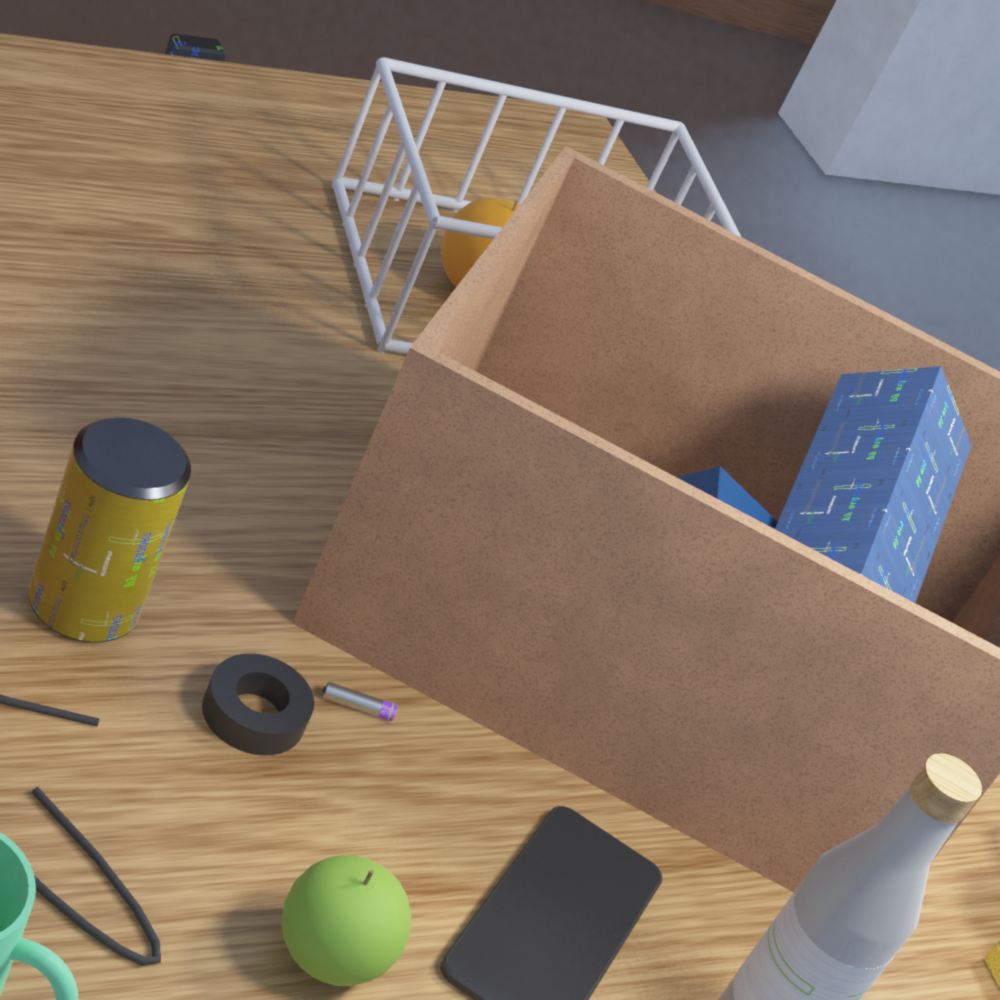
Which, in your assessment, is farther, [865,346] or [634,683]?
[865,346]

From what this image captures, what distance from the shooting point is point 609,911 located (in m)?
1.169

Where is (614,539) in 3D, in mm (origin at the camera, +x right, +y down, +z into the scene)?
(64, 22, 1154)

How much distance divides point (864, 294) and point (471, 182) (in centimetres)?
222.1

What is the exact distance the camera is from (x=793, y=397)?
1405 mm

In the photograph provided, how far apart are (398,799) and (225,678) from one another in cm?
12.1

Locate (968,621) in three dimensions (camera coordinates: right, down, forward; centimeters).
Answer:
(31.9, 8.3, 140.5)

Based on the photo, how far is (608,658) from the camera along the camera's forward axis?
1199 millimetres

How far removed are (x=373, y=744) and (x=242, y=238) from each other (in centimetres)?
49.9

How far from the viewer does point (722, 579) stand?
114.5 cm

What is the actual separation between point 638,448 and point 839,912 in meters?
0.496

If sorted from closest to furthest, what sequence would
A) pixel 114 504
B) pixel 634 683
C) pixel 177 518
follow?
pixel 114 504 < pixel 634 683 < pixel 177 518

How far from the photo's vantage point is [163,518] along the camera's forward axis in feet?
3.734

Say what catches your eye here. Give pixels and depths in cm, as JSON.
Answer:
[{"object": "bottle", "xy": [859, 897], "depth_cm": 103.5}, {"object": "box", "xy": [881, 476], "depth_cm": 122.7}]

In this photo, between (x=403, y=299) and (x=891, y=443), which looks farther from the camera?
(x=403, y=299)

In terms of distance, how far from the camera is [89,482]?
111.6cm

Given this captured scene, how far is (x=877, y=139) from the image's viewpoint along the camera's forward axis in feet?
13.592

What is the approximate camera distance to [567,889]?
3.837 feet
